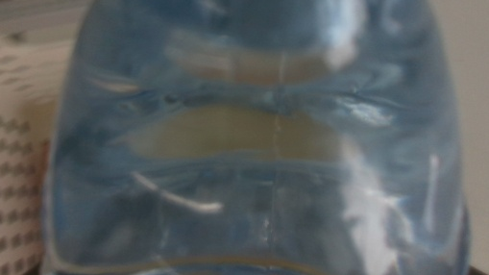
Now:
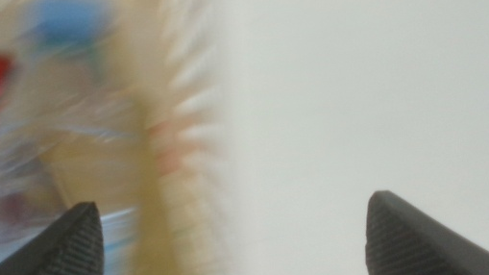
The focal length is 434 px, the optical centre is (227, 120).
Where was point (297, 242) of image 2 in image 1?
out of view
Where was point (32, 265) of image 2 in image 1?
on the gripper
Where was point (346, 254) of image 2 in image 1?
out of view
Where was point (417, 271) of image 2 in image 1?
on the gripper
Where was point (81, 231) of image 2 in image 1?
on the gripper
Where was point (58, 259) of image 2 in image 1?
on the gripper
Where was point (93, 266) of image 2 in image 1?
on the gripper
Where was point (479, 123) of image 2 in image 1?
out of view
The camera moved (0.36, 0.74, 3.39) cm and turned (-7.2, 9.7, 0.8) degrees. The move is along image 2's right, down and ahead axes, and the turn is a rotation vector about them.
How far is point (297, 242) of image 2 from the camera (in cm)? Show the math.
Same point in image 1: out of view, so can't triangulate
Estimated depth ~ 30.7 cm
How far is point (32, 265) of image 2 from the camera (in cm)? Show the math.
Same point in image 1: it moves with the camera, so can't triangulate
Estimated depth ~ 8.4 cm
